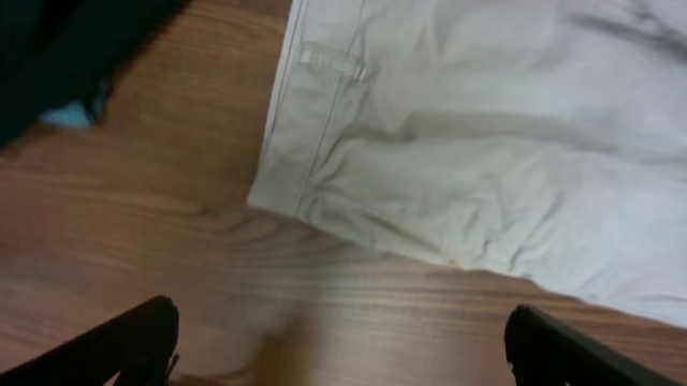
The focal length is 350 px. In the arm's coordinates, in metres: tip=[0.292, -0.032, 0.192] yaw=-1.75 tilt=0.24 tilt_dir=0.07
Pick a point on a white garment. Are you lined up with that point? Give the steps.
White garment: at (476, 135)
Spot straight below the gripper: (358, 187)
Gap right in the picture ~ 0.090 m
Gap up in the picture ~ 0.041 m
Picture right, in the arm's axes = (cos(yaw), sin(yaw)) = (cos(-1.75), sin(-1.75)) = (-0.178, -0.984)
Picture up, in the arm's axes = (-sin(yaw), cos(yaw)) = (0.984, -0.178)
Move = gap right * picture right + gap up * picture up = 0.090 * (-0.178, -0.984) + 0.041 * (0.984, -0.178) = (0.024, -0.096) m
Target = tip + move = (0.292, -0.032) + (0.024, -0.096) = (0.316, -0.128) m
Distance to move = sqrt(0.024**2 + (-0.096)**2) = 0.099 m
Lined up (within 0.02 m)? 0.099 >= 0.02, so no
